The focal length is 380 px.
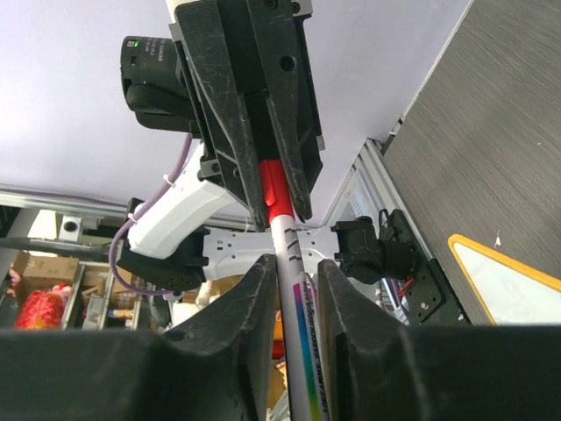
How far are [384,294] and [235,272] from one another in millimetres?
301

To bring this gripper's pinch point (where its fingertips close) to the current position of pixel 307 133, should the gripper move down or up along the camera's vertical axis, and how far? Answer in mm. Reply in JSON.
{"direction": "up", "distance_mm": 64}

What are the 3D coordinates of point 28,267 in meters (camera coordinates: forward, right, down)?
(3.805, -2.438, 0.558)

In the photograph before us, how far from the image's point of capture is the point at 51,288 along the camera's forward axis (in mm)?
3854

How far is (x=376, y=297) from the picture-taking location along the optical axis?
70.3 cm

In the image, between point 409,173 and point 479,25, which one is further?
point 409,173

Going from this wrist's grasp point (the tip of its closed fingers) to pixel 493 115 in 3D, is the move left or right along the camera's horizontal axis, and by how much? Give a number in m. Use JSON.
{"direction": "right", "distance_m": 0.286}

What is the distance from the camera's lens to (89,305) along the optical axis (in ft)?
12.759

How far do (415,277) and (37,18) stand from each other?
0.710m

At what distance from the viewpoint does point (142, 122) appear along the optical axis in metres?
0.325

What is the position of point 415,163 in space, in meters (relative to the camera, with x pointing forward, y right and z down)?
(0.654, 0.238, -0.083)

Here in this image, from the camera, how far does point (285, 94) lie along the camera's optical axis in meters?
0.181

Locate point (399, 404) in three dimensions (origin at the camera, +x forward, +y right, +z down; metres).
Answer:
(0.033, 0.011, 0.017)

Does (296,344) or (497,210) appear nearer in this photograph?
(296,344)

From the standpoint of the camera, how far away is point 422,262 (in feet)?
1.921

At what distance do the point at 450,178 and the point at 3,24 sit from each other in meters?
0.719

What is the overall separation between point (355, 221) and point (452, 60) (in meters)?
0.310

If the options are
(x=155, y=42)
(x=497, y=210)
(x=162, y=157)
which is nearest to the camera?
(x=155, y=42)

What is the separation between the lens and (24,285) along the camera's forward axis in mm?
3771

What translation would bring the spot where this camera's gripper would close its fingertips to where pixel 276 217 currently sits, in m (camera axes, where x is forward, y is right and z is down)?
(0.005, -0.008, -0.017)

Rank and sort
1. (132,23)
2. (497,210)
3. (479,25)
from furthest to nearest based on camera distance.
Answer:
(132,23) → (479,25) → (497,210)

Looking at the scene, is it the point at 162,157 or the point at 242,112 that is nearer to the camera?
the point at 242,112

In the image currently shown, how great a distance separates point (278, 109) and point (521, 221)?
394mm

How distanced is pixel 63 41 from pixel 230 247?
43.2 centimetres

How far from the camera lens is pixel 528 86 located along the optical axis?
454 mm

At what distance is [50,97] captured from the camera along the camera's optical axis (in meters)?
0.684

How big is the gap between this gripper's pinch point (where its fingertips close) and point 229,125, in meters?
0.073
